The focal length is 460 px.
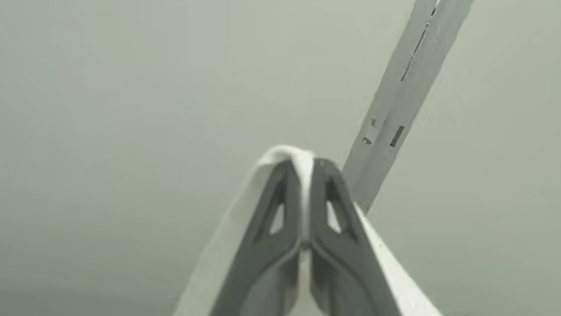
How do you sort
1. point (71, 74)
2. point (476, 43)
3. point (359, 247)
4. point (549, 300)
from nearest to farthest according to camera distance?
point (359, 247) → point (71, 74) → point (476, 43) → point (549, 300)

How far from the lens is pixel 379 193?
710mm

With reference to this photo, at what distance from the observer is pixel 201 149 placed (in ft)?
1.989

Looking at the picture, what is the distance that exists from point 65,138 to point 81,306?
0.275 meters

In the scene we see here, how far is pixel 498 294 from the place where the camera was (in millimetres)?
893

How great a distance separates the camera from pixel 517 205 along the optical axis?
78.4 centimetres

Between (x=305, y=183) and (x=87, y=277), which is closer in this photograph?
(x=305, y=183)

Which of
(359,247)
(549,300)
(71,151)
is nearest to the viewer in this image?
(359,247)

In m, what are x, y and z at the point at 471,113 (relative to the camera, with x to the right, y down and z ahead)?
(0.281, -0.066, 0.672)

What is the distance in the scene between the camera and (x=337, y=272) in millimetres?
75

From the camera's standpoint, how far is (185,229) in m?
0.663

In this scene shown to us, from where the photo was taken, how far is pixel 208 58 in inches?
21.69

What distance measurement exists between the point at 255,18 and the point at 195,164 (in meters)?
0.207

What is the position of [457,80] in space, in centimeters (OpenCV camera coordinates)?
(25.0, -10.9, 64.0)

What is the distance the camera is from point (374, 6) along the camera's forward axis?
0.563 meters

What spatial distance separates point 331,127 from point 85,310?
0.456m

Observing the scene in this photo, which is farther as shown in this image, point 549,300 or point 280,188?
point 549,300

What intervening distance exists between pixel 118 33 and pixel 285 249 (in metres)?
0.498

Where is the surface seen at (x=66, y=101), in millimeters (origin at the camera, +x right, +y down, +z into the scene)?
(-251, -67, 541)

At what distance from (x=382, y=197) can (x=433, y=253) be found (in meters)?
0.171

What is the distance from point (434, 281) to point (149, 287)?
0.496 meters

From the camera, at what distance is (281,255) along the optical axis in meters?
0.078
